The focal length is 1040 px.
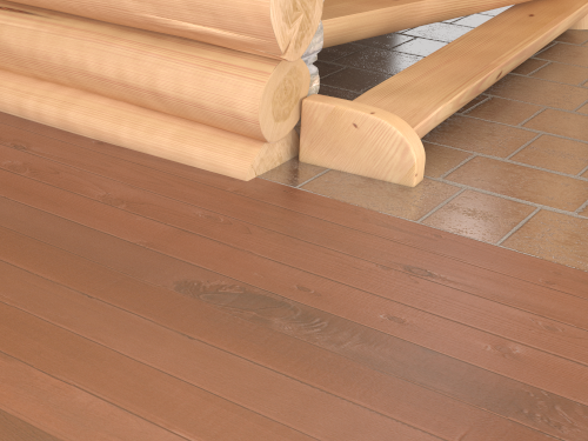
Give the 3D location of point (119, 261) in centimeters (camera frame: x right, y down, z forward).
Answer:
(-58, 14, 342)

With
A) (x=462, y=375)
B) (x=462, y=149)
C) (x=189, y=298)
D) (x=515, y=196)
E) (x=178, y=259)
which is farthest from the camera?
(x=462, y=149)

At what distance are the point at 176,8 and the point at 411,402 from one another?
77.3 inches

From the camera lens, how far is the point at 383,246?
3629mm

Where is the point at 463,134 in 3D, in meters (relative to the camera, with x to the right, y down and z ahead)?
(0.75, -0.38, 4.73)

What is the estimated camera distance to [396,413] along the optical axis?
272 cm

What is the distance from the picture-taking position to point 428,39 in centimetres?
627

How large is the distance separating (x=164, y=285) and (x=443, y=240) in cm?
103

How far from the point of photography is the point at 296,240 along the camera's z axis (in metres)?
3.64

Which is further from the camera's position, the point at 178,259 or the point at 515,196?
the point at 515,196

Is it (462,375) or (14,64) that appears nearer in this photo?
(462,375)

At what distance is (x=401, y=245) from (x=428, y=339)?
63 cm

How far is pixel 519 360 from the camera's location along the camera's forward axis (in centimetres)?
300

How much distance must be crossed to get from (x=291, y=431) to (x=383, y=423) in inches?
9.4

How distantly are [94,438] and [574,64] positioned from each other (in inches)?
163

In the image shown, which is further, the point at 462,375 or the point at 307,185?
the point at 307,185

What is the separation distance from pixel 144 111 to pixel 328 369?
1.90 meters

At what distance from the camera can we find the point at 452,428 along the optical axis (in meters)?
2.67

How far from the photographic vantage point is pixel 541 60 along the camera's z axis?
5.92m

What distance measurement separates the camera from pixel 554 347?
3.07 m

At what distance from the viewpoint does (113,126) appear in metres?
4.40

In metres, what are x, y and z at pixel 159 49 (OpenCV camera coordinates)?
(-0.56, -0.70, 4.27)

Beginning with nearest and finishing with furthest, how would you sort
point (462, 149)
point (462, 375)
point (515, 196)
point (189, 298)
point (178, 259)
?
point (462, 375) → point (189, 298) → point (178, 259) → point (515, 196) → point (462, 149)
